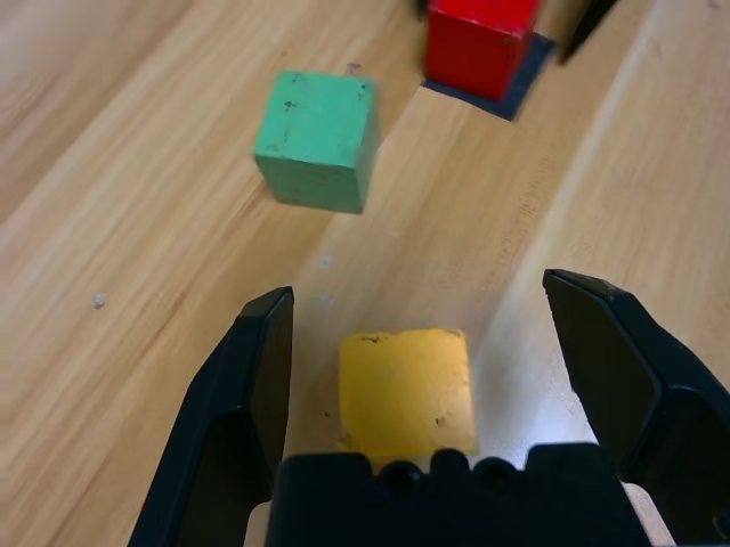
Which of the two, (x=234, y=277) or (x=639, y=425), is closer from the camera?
(x=639, y=425)

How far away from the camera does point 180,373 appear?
177 mm

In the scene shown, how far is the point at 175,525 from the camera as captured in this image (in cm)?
6.0

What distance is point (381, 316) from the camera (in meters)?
0.18

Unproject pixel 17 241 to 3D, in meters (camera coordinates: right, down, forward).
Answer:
(-0.153, -0.016, 0.198)

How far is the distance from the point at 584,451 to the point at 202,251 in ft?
0.55

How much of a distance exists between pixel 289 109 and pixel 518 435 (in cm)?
14.7

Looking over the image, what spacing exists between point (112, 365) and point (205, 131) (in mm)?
112

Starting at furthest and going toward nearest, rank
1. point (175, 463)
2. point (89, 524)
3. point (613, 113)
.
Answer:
point (613, 113) → point (89, 524) → point (175, 463)

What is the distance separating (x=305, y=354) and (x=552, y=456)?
0.13m

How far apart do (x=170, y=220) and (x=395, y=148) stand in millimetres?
105

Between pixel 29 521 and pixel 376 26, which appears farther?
pixel 376 26

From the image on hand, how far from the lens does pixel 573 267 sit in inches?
7.18

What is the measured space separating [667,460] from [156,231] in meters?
0.19

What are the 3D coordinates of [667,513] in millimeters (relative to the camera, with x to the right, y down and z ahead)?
(54, 42, 79)

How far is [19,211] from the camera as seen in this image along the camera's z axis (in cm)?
20.2

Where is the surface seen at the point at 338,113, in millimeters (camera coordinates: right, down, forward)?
(-10, -60, 165)

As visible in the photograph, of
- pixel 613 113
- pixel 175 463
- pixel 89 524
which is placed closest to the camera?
pixel 175 463

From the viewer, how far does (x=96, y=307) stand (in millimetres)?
187

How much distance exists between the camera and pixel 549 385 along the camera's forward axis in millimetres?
169

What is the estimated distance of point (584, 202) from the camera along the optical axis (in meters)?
0.19

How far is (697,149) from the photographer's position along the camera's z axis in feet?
0.65
